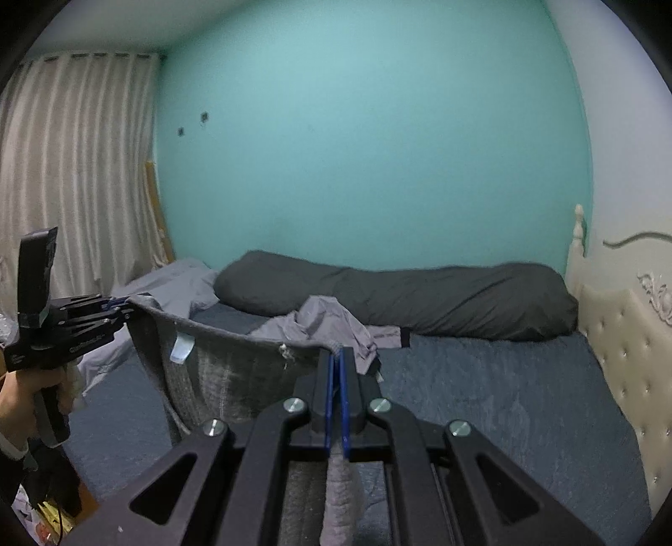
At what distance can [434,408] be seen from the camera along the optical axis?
0.664 metres

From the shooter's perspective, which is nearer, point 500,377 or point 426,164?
point 500,377

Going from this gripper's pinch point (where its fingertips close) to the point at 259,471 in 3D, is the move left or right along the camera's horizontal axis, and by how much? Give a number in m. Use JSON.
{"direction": "left", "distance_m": 0.021}

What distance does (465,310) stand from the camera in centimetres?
90.7

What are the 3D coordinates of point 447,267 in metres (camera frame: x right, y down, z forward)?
(0.508, -0.088, 1.088)

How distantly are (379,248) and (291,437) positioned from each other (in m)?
1.216

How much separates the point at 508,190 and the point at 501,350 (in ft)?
2.288

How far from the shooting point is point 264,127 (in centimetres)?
119.9

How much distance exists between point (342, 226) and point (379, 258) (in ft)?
0.811

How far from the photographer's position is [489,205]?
969 millimetres

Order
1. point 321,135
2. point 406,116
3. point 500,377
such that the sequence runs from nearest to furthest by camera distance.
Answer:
point 500,377 < point 406,116 < point 321,135

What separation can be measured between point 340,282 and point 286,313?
0.927 ft

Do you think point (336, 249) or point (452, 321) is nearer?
point (452, 321)

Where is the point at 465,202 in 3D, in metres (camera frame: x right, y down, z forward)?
(0.585, -0.380, 1.011)

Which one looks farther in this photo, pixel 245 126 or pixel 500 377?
pixel 245 126

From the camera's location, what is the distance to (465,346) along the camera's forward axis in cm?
89.8

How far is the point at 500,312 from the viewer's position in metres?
0.845

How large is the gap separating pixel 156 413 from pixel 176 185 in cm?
163.7

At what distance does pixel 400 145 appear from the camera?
40.24 inches

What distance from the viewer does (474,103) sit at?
80.7 cm

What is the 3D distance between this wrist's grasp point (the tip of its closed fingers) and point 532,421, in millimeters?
773

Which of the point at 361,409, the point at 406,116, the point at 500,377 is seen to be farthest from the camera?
the point at 406,116

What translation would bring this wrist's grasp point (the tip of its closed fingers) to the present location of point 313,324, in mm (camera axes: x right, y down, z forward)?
(-86, 104, 834)

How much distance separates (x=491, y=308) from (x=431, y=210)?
0.512 meters

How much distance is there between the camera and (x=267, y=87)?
3.595 ft

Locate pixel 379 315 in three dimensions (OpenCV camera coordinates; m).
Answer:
(0.179, 0.115, 1.041)

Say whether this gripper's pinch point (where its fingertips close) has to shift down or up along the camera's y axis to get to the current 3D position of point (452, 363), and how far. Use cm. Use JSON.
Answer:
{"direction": "down", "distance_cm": 23.7}
